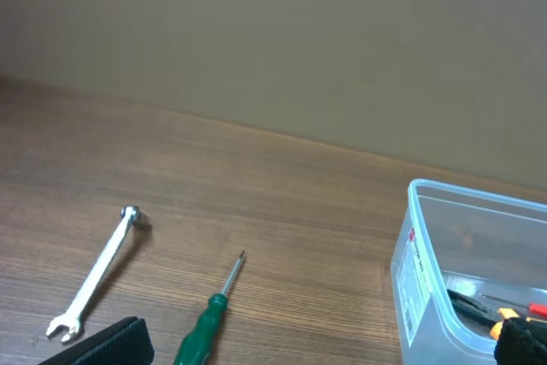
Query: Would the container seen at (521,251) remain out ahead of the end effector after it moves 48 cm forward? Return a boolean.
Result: false
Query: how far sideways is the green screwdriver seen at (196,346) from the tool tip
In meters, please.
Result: left 0.088 m
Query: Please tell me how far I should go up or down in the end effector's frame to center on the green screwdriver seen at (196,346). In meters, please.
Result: down 0.124 m
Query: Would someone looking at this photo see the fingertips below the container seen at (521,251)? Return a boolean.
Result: true
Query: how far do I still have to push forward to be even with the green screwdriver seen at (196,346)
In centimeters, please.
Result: about 11.1 cm
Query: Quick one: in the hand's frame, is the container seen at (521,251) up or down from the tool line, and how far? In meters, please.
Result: down 0.134 m
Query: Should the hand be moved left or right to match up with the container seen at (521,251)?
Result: right
